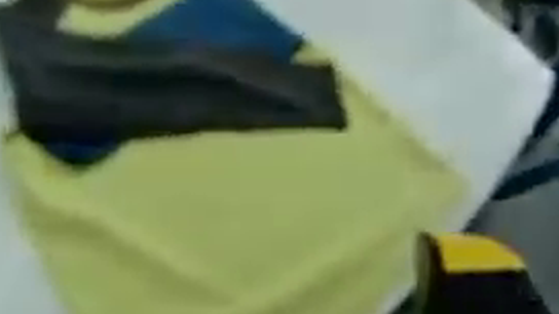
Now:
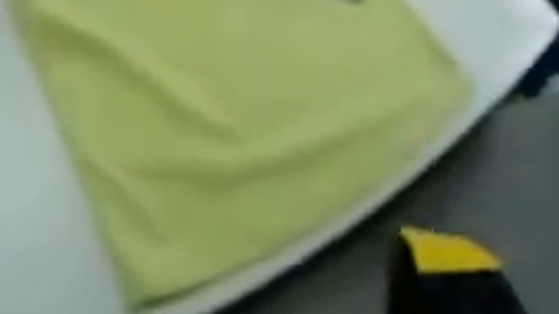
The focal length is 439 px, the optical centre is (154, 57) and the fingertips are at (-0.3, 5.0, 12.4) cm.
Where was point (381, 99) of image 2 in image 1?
[370, 226]
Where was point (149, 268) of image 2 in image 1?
out of view
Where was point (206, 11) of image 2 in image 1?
[194, 173]
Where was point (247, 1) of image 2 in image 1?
[234, 153]
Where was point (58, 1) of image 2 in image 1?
[52, 186]
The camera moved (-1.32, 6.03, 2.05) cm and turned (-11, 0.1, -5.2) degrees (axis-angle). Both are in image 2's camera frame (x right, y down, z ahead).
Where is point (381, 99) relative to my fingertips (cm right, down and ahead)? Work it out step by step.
Match in image 1: (370, 226)
Lens distortion: too large to triangulate
Depth by eye ≈ 30.6 cm
Right of the camera ≈ 17.5 cm
Down from the camera ≈ 3.2 cm
From the fingertips = (right, down, depth) - fingertips = (17.5, 3.2, 30.6) - (-0.3, 5.0, 12.4) = (17.8, -1.8, 18.2) cm
Between the fingers? no
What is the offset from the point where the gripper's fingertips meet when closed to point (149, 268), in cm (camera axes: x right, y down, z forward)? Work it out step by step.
Match in image 1: out of view, so can't triangulate
Depth by eye ≈ 19.5 cm
Right of the camera ≈ -0.2 cm
Down from the camera ≈ 10.2 cm
From the fingertips = (right, down, depth) - fingertips = (-0.2, 10.2, 19.5) - (-0.3, 5.0, 12.4) = (0.1, 5.2, 7.1) cm
Between the fingers? no
